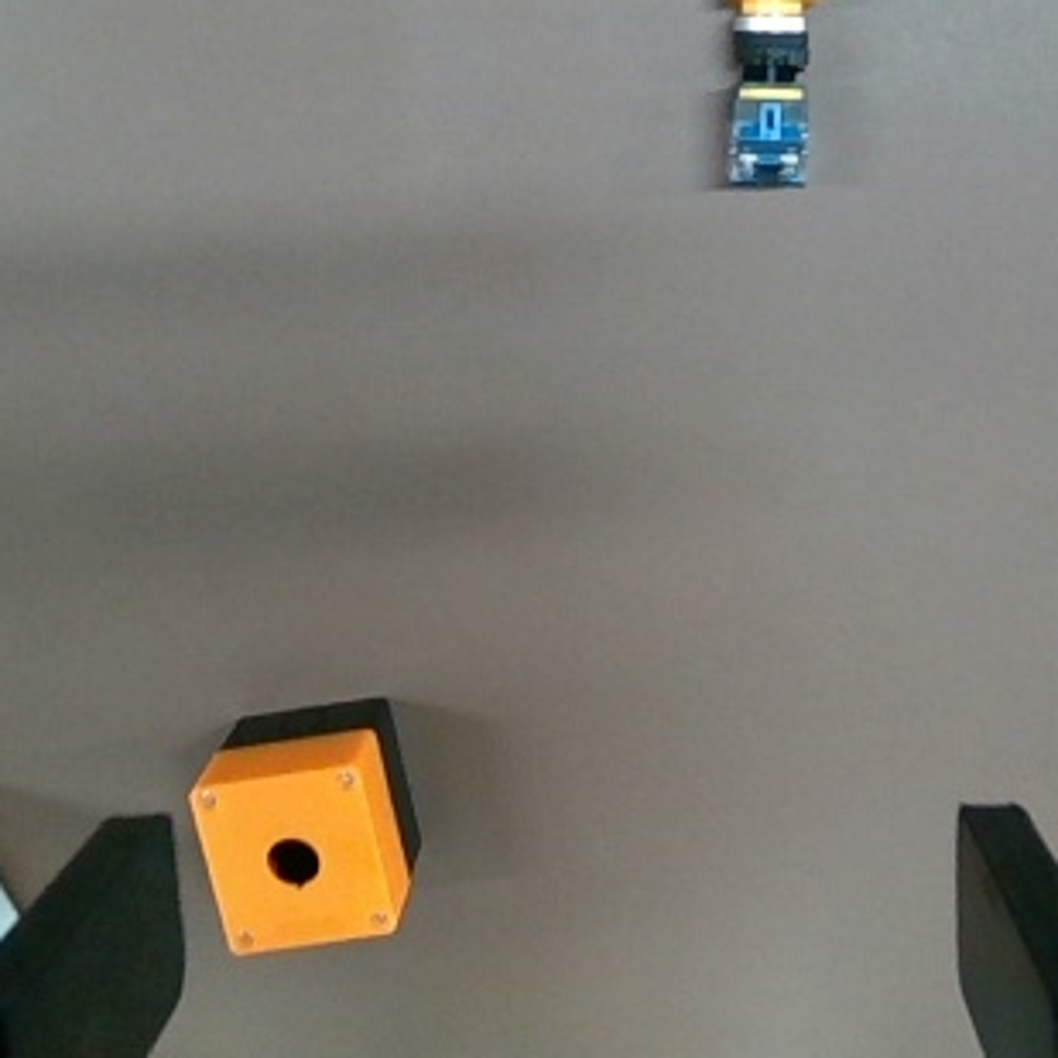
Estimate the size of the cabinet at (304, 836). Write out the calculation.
Actual span ~ 9.5 cm
Edge pixels: (286, 718), (321, 945)
Apparent span = sqrt((321 - 286)**2 + (945 - 718)**2) = 230 px
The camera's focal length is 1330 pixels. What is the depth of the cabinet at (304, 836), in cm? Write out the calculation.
Distance = focal length * actual span / apparent span = 1330 * 9.5 / 230 = 54.9 cm
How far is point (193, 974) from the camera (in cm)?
62.3
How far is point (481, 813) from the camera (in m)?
0.606
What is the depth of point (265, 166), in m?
0.548
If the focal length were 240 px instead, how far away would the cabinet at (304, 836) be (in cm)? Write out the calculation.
Distance = focal length * actual span / apparent span = 240 * 9.5 / 230 = 9.9 cm
